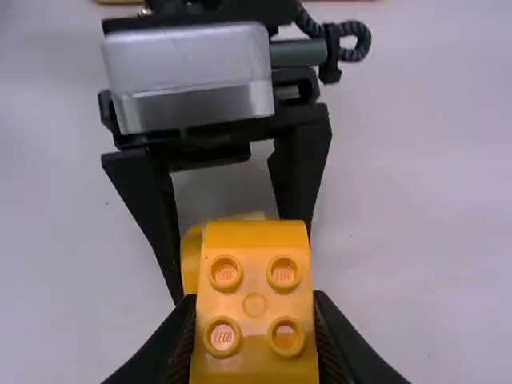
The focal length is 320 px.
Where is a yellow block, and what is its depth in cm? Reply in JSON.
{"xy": [254, 324], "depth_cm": 8.1}
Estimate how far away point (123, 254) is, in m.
0.18
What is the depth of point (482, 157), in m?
0.23
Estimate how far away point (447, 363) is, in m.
0.15
